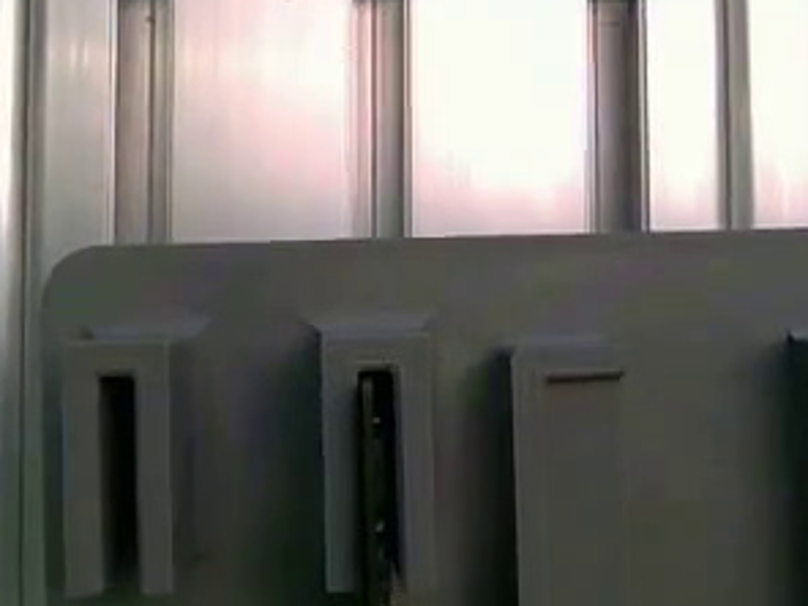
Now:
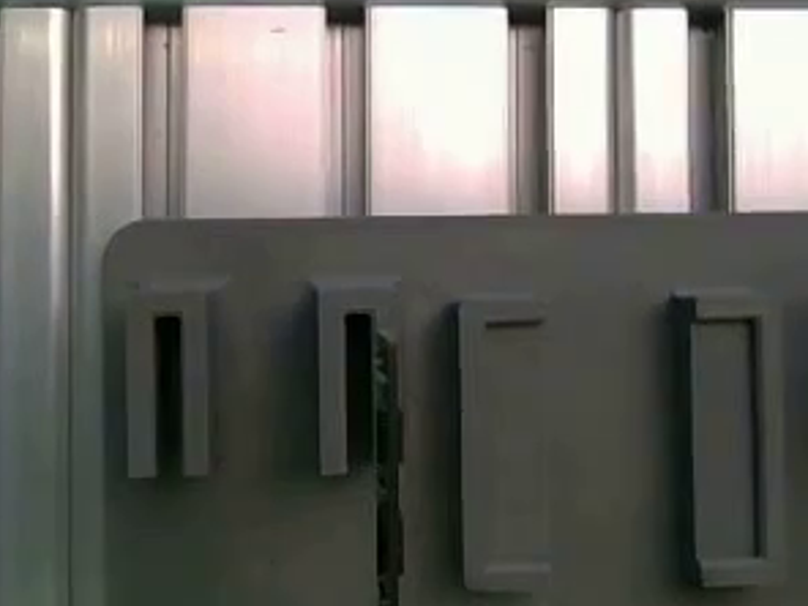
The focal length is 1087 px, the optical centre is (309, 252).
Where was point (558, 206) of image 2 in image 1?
[653, 222]
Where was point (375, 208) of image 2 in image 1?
[415, 227]
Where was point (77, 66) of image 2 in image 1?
[34, 44]
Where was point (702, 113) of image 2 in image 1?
out of view
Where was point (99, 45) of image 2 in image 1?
[62, 16]
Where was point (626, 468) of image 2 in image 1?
[744, 569]
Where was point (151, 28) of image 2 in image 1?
out of view
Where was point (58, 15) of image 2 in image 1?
out of view
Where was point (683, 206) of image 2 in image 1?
out of view
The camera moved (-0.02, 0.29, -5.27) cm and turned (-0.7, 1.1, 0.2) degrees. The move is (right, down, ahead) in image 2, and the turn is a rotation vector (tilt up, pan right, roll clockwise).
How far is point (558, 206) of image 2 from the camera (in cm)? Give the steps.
In image 1: (653, 222)
Lens distortion: small
Corrected for the turn = (653, 222) rotated by (0.7, -1.1, -0.2) degrees = (630, 208)
Disparity in x = 630 - 558 = 72 px
Pixels from centre = 630 - 309 = 321 px
Depth = (focal length × move right - pixels from centre × move ahead) / disparity = (1087 × (-0.02) - 321 × (-5.27)) / 72 = (-21.74 - (-1691.67)) / 72 = 1669.93 / 72 = 23.2 cm
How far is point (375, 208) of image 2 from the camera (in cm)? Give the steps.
In image 1: (415, 227)
Lens distortion: small
Corrected for the turn = (415, 227) rotated by (0.7, -1.1, -0.2) degrees = (394, 213)
Disparity in x = 394 - 375 = 19 px
Pixels from centre = 394 - 309 = 85 px
Depth = (focal length × move right - pixels from centre × move ahead) / disparity = (1087 × (-0.02) - 85 × (-5.27)) / 19 = (-21.74 - (-447.95)) / 19 = 426.21 / 19 = 22.4 cm
